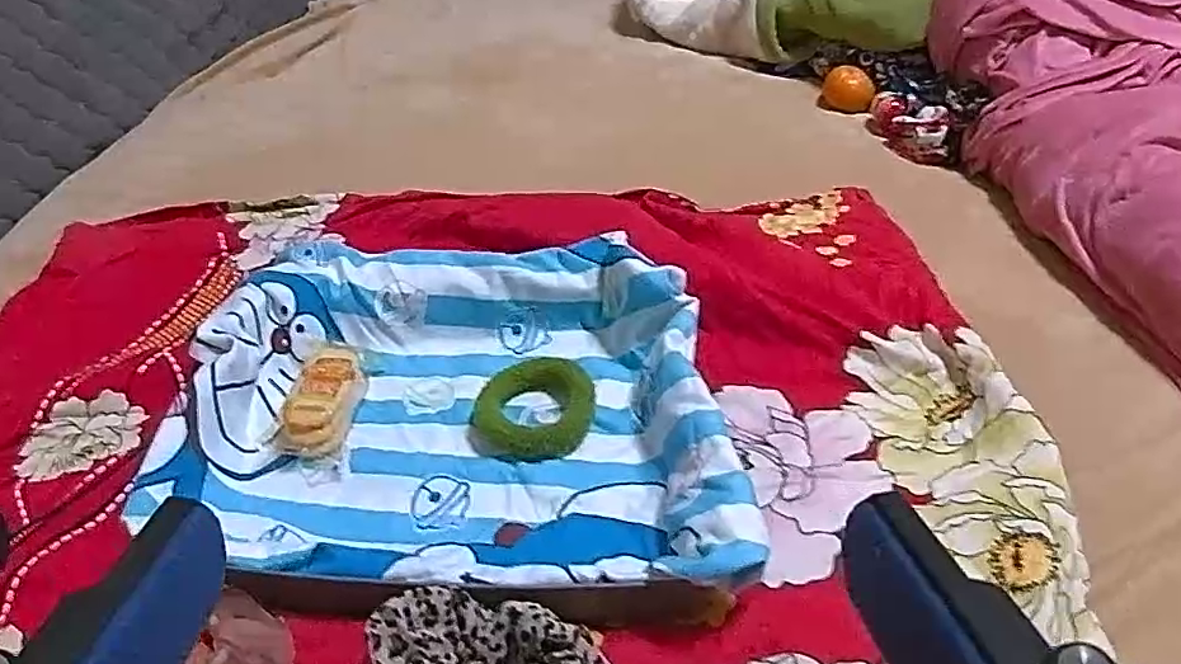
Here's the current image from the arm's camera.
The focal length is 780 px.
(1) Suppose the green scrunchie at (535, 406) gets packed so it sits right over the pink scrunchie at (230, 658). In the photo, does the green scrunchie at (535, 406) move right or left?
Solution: Left.
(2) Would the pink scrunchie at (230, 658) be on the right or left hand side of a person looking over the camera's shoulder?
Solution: Left.
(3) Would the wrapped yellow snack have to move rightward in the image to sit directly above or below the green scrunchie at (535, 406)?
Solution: Yes.
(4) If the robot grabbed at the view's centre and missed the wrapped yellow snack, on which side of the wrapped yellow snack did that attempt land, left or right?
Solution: Right.
